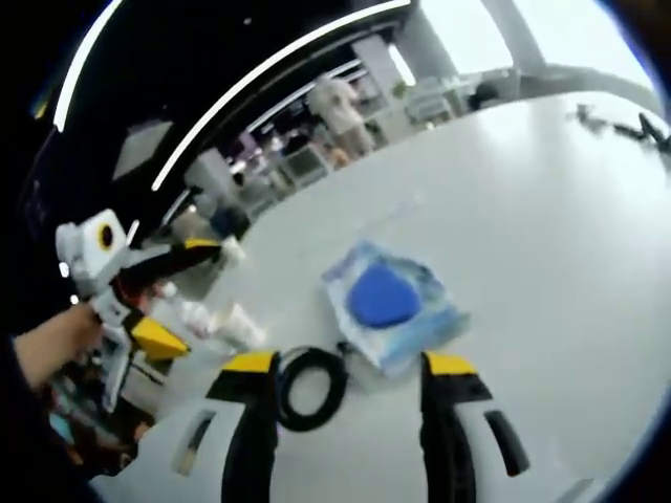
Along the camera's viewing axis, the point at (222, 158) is 175 inches out.
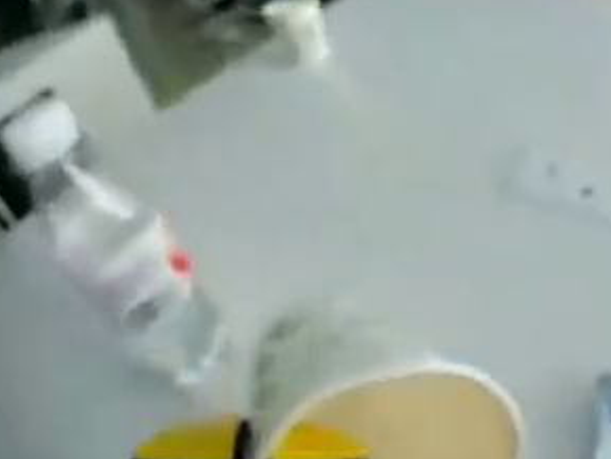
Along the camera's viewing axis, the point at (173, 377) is 10 inches out.
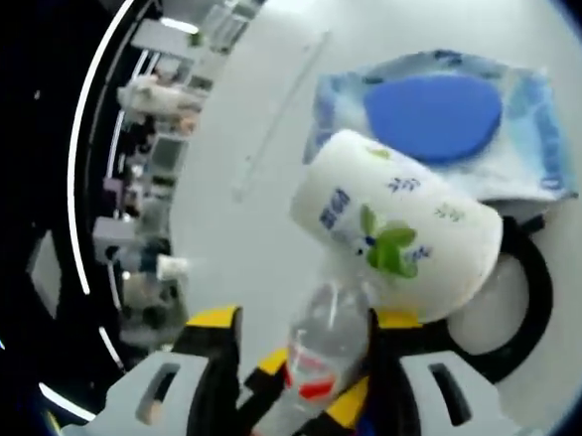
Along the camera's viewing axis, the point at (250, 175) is 12 inches out.
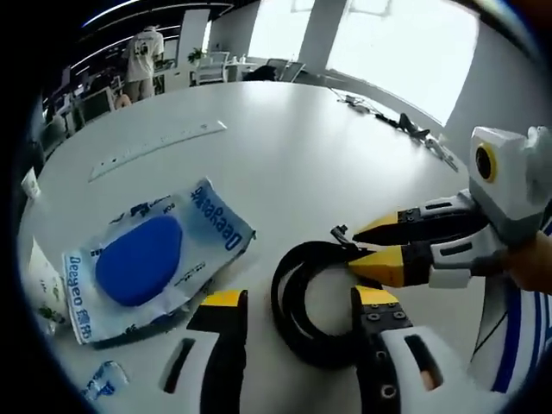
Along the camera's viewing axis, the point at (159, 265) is 5 inches out.
